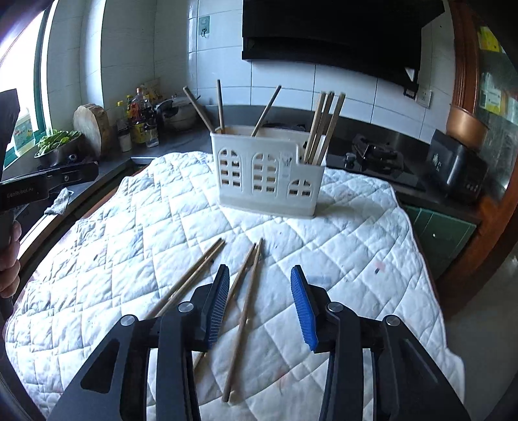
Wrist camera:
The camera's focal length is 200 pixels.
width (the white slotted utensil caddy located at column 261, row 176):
18 centimeters
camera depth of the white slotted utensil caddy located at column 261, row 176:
32 centimeters
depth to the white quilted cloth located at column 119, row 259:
27 centimeters
